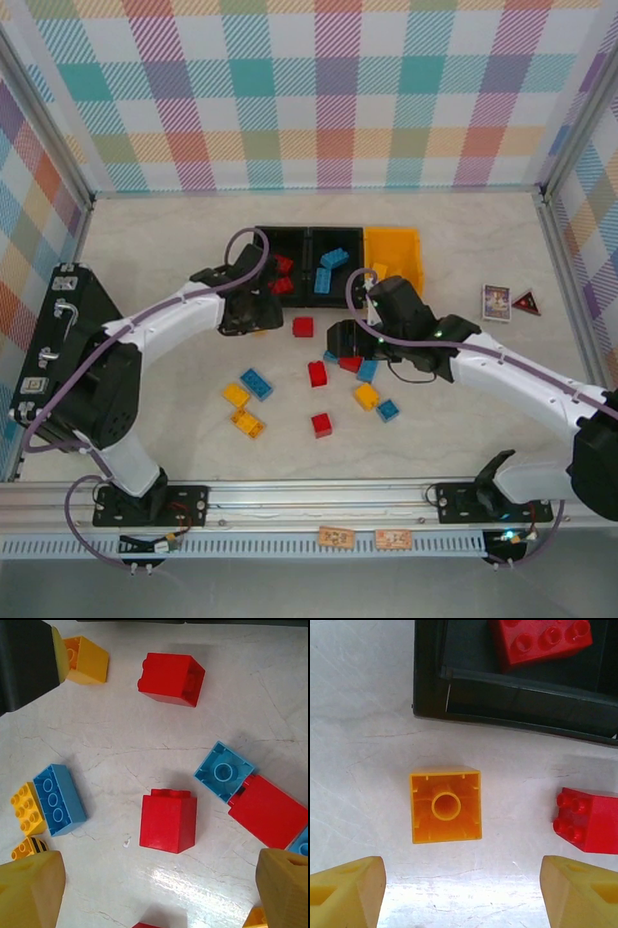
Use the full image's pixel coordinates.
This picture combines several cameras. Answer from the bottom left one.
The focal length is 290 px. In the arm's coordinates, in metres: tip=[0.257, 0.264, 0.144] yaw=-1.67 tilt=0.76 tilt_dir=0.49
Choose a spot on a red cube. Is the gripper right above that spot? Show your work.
Red cube: at (169, 818)
Where the gripper would land: (244, 830)
Offset right in the picture ≈ -0.044 m
Offset up in the picture ≈ 0.010 m
Picture right, in the arm's axes = (cos(yaw), sin(yaw)) = (cos(-1.67), sin(-1.67)) = (-0.099, -0.995)
Picture up, in the arm's axes = (-sin(yaw), cos(yaw)) = (0.995, -0.099)
Move = offset right · picture right + offset up · picture up = -0.044 · (-0.099, -0.995) + 0.010 · (0.995, -0.099) = (0.014, 0.043) m
Goal = tip + move = (0.257, 0.264) + (0.014, 0.043) = (0.271, 0.307) m
Length of the move = √(0.014² + 0.043²) = 0.045 m
Lined up (within 0.02 m)? 0.045 ≥ 0.02, so no
